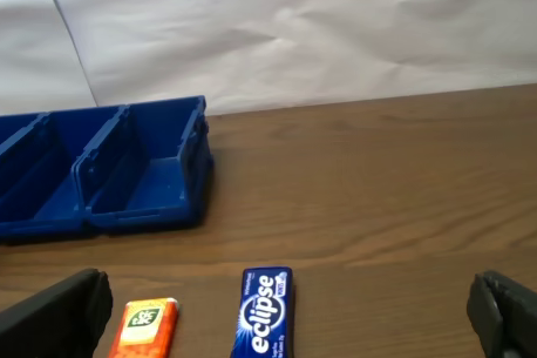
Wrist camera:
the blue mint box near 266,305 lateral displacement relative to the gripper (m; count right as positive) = -0.022
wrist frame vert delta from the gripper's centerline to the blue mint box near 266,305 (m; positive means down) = +0.147
